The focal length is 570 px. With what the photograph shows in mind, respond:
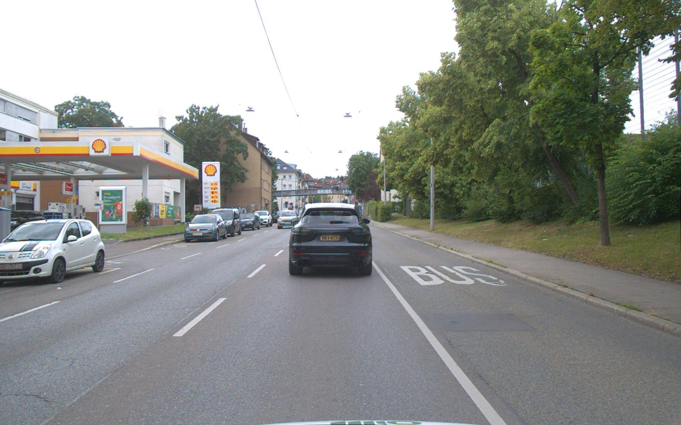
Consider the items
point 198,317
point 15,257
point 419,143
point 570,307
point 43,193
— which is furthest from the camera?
point 43,193

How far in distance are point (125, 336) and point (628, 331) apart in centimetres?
638

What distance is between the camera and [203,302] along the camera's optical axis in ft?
31.9

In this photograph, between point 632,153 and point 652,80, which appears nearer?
point 632,153

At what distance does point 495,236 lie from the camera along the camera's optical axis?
2465 centimetres

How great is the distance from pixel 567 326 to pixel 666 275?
4.97m

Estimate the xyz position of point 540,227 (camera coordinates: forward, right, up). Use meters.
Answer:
(24.70, 8.39, -0.76)

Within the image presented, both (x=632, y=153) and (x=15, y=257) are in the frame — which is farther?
(x=632, y=153)

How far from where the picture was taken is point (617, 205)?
63.1ft

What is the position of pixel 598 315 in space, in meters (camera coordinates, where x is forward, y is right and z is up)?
(8.52, 3.76, -1.50)

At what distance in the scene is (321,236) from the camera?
40.3 feet

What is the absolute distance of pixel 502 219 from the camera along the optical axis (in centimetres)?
3052

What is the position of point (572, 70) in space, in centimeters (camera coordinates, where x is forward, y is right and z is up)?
(1640, 648, 378)

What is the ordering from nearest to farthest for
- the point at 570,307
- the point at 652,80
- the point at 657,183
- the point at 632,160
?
the point at 570,307, the point at 657,183, the point at 632,160, the point at 652,80

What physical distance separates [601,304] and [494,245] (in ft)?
40.6

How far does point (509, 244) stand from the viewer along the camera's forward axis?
21.2 m

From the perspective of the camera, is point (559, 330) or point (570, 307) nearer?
point (559, 330)

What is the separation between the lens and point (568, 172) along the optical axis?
962 inches

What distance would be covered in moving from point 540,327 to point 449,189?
106ft

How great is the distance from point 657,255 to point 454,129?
691 inches

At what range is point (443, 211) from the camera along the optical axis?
1845 inches

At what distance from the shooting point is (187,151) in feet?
261

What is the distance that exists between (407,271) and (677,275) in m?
6.03
